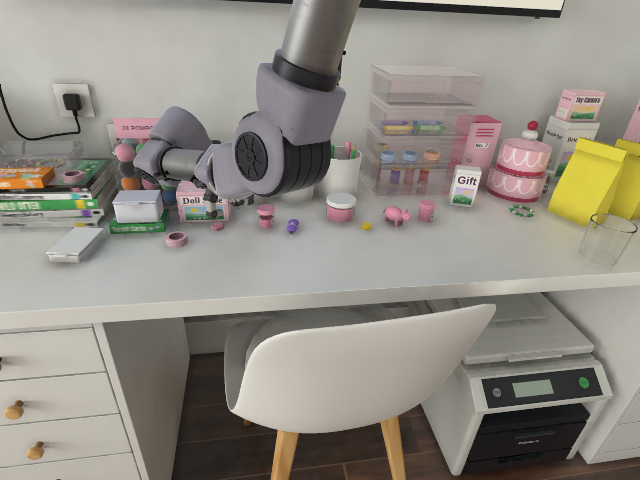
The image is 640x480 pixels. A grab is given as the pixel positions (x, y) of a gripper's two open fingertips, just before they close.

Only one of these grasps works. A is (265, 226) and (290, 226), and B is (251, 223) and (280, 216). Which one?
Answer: B

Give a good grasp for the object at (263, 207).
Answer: [[254, 220], [278, 220]]

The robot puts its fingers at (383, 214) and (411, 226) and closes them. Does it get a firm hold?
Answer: Yes

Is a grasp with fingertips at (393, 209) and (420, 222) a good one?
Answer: No

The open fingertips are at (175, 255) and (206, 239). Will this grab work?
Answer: No

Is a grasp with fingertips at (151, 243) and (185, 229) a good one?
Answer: No

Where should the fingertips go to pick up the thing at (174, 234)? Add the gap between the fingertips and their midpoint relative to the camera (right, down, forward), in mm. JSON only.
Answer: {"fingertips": [[160, 243], [193, 239]], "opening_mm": 65, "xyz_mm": [-294, 3, 830]}

